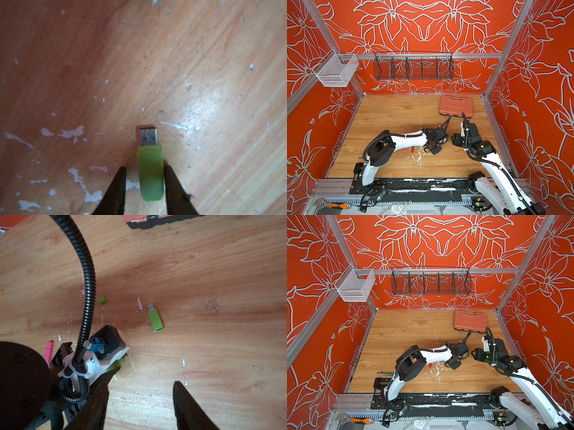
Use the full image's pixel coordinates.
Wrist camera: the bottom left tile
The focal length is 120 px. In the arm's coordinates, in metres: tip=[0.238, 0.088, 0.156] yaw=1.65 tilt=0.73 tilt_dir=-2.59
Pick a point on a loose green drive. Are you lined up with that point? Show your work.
Loose green drive: pixel (155, 320)
Where the gripper would land if it went straight down: (170, 362)
Gap right in the picture ≈ -0.025 m
Gap up in the picture ≈ 0.075 m
Picture right, in the arm's axes = (cos(yaw), sin(yaw)) = (cos(1.65), sin(1.65)) = (-0.079, 0.997)
Picture up, in the arm's axes = (-sin(yaw), cos(yaw)) = (-0.997, -0.079)
Move = gap right × picture right + gap up × picture up = -0.025 × (-0.079, 0.997) + 0.075 × (-0.997, -0.079) = (-0.073, -0.031) m
Target = tip + move = (0.238, 0.088) + (-0.073, -0.031) = (0.165, 0.057) m
Distance to move = √((-0.073)² + (-0.031)²) = 0.079 m
Lined up (within 0.02 m)? 0.079 ≥ 0.02, so no
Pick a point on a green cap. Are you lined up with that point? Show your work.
Green cap: pixel (102, 299)
Where the gripper would land if it went straight down: (170, 362)
Gap right in the picture ≈ -0.160 m
Gap up in the picture ≈ 0.131 m
Picture right, in the arm's axes = (cos(yaw), sin(yaw)) = (cos(1.65), sin(1.65)) = (-0.079, 0.997)
Picture up, in the arm's axes = (-sin(yaw), cos(yaw)) = (-0.997, -0.079)
Move = gap right × picture right + gap up × picture up = -0.160 × (-0.079, 0.997) + 0.131 × (-0.997, -0.079) = (-0.118, -0.170) m
Target = tip + move = (0.238, 0.088) + (-0.118, -0.170) = (0.120, -0.082) m
Distance to move = √((-0.118)² + (-0.170)²) = 0.207 m
Lined up (within 0.02 m)? 0.207 ≥ 0.02, so no
